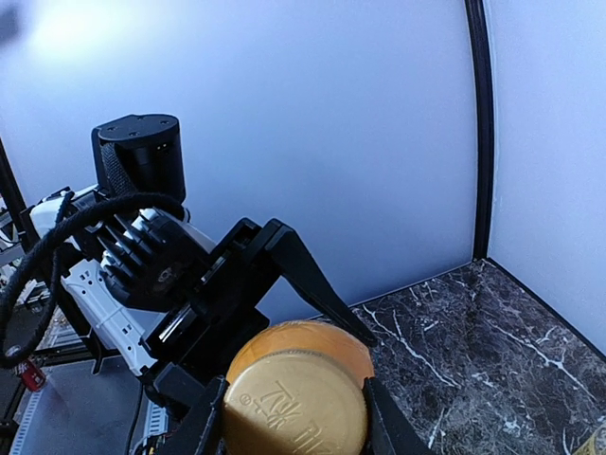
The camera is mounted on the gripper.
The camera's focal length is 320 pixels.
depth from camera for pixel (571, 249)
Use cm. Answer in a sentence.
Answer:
The distance between the lens and pixel (571, 249) is 47.1 centimetres.
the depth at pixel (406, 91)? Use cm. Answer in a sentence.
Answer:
The distance between the lens and pixel (406, 91) is 57.7 centimetres.
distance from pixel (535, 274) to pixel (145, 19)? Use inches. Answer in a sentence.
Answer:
The distance of pixel (535, 274) from pixel (145, 19) is about 36.5 inches.
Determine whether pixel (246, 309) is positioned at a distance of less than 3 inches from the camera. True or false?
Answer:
false
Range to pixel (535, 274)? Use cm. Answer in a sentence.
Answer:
The estimated depth of pixel (535, 274) from the camera is 58.7 centimetres.
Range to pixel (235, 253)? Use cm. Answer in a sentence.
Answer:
Seen from the camera, pixel (235, 253) lies at a depth of 17.2 centimetres.
